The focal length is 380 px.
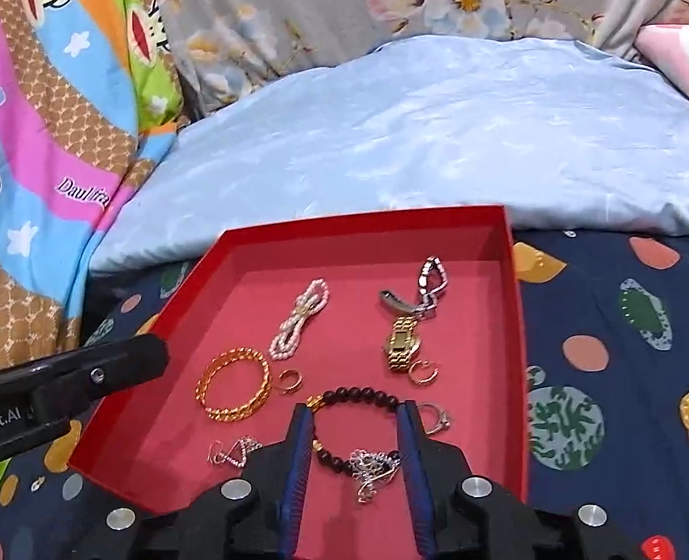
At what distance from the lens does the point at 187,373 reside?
10.84 inches

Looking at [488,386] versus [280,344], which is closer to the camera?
[488,386]

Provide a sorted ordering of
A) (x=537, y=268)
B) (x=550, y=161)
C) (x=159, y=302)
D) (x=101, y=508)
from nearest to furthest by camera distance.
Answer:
(x=101, y=508), (x=537, y=268), (x=550, y=161), (x=159, y=302)

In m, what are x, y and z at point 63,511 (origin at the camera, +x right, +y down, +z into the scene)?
(-0.217, 0.166, 0.195)

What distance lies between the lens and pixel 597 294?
9.02 inches

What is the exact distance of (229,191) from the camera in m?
0.454

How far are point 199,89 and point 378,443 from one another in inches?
43.30

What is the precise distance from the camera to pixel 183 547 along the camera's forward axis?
53 millimetres

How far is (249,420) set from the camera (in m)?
0.228

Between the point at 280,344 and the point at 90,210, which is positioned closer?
the point at 280,344

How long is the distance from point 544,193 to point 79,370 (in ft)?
1.092

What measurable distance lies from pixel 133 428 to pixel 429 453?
8.77 inches

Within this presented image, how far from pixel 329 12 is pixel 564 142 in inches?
31.72

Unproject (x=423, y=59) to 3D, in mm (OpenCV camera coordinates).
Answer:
(185, -545, 824)

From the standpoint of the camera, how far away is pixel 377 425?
0.668 ft

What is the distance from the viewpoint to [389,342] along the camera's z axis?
24.2 cm

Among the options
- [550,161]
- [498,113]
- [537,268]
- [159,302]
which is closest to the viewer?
[537,268]

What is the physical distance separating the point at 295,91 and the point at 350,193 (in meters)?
0.643

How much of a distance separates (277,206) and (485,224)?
20.7cm

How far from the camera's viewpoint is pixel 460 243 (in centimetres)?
28.6

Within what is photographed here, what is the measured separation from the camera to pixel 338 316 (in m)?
0.283

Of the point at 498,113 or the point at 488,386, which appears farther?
the point at 498,113

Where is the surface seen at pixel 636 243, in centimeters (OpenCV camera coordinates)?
(24.1, -3.8, 25.3)
